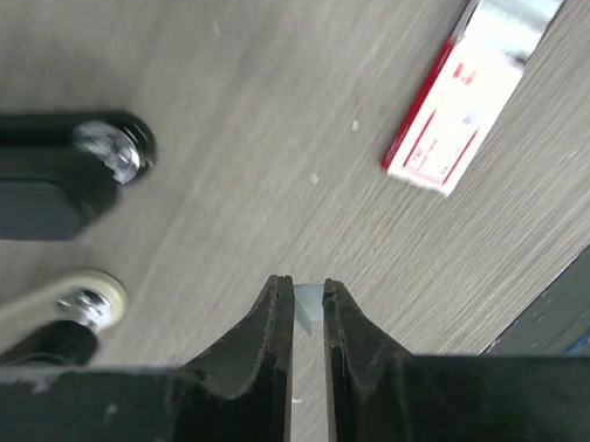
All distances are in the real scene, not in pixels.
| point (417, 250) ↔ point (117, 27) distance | 191 millimetres. |
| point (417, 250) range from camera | 268 millimetres. |
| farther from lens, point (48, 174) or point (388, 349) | Point (48, 174). |
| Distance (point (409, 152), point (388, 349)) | 157 millimetres. |
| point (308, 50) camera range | 210 millimetres. |
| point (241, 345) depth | 89 millimetres. |
